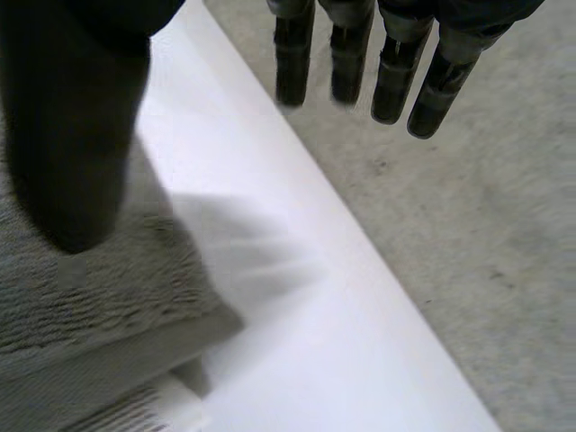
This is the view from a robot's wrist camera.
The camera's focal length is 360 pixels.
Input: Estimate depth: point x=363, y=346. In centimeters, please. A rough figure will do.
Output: Around 36 cm.
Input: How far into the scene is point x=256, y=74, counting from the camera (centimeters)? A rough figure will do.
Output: That's 60 cm.
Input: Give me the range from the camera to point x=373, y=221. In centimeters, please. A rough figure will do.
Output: 50 cm.
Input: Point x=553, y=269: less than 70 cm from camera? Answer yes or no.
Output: yes
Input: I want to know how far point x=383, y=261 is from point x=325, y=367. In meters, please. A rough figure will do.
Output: 0.22 m
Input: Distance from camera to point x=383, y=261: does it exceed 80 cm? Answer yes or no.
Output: no
